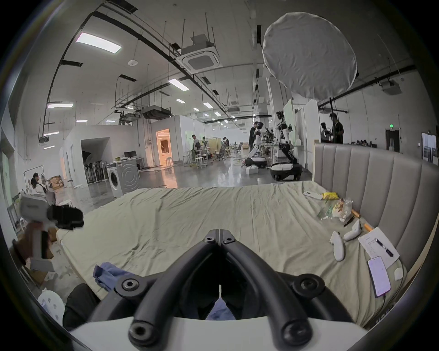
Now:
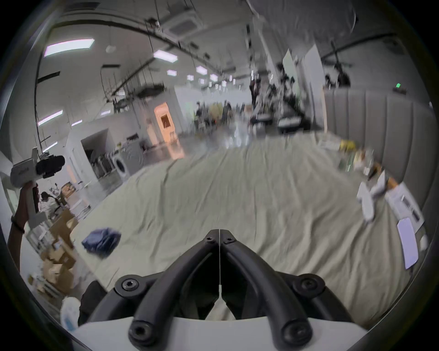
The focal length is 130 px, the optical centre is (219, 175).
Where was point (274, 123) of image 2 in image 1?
[267, 166]
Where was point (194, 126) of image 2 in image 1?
[191, 157]
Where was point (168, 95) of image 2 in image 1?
[172, 121]
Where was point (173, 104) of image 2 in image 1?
[175, 131]
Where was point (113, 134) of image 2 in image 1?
[113, 145]
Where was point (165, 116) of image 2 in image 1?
[165, 141]
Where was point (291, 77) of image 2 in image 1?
[289, 125]
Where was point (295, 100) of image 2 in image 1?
[290, 147]
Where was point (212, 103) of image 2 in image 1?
[211, 137]
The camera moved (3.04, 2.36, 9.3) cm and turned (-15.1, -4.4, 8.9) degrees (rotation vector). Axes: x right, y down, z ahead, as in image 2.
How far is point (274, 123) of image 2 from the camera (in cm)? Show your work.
Same point in image 1: (267, 166)
Lens distortion: too large to triangulate
Depth ≈ 363.3 cm
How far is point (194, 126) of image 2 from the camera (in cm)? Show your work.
Same point in image 1: (191, 157)
Lens distortion: small
Corrected for the turn = (191, 157) rotated by (15.1, 4.4, -8.9) degrees = (194, 125)
Disparity in y = 125 − 126 = -1 px, too small to triangulate
Depth ≈ 687.7 cm
